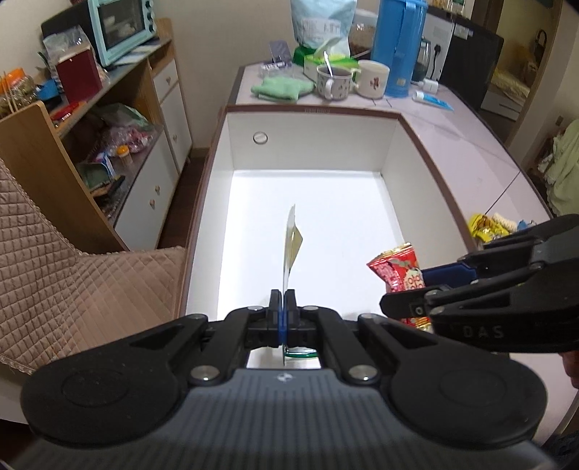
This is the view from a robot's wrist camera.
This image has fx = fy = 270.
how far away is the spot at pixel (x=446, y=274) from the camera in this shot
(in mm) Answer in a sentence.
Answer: Looking through the camera, the spot at pixel (x=446, y=274) is about 162 millimetres away.
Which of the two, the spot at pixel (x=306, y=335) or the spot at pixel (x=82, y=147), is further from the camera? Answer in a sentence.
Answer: Between the spot at pixel (x=306, y=335) and the spot at pixel (x=82, y=147), the more distant from the lens is the spot at pixel (x=82, y=147).
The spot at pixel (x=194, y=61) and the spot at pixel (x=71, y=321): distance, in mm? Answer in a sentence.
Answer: The 3D distance between the spot at pixel (x=194, y=61) and the spot at pixel (x=71, y=321) comes to 1231 millimetres.
